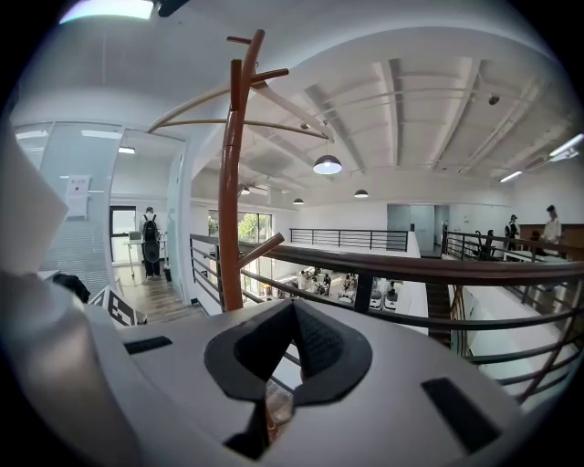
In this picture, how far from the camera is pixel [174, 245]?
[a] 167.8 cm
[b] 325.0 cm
a
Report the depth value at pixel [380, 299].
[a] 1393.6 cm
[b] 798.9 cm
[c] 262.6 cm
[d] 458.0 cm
d
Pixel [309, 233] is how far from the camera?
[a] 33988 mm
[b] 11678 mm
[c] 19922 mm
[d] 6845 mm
d
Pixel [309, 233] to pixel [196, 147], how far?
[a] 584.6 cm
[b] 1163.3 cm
a
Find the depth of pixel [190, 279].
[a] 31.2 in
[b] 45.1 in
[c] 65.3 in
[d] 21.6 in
c
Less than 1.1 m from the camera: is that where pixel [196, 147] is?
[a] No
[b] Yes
a
